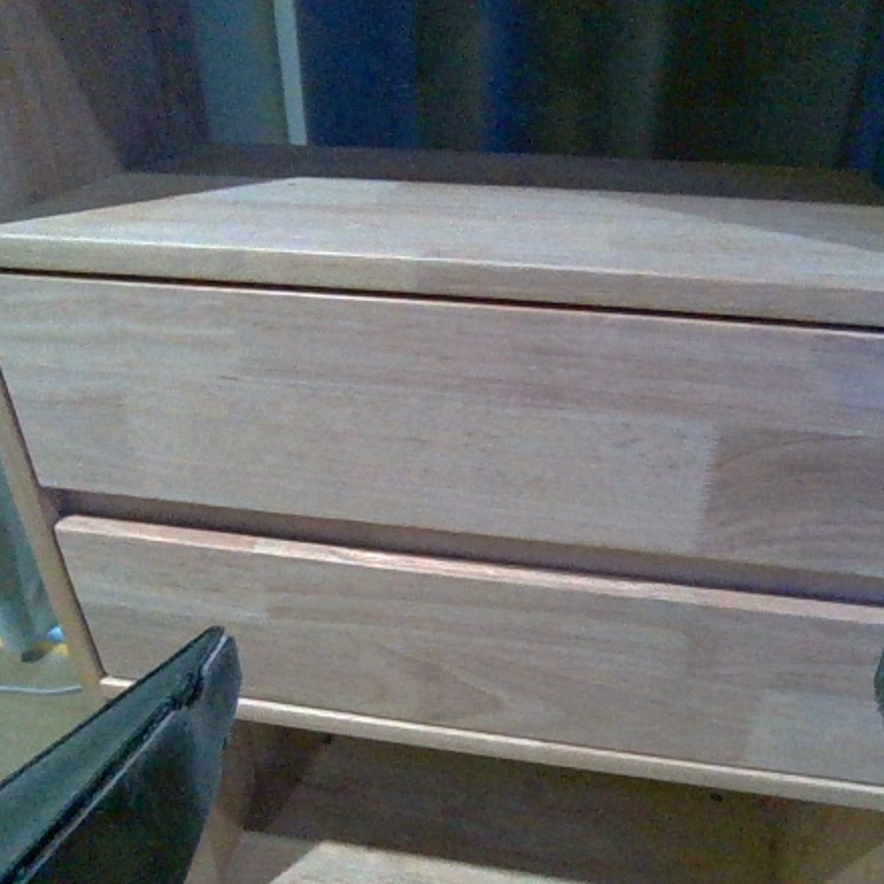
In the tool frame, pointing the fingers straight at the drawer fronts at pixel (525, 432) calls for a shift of 0.012 m to the right and 0.104 m down.
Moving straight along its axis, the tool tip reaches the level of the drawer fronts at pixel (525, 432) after 0.283 m.
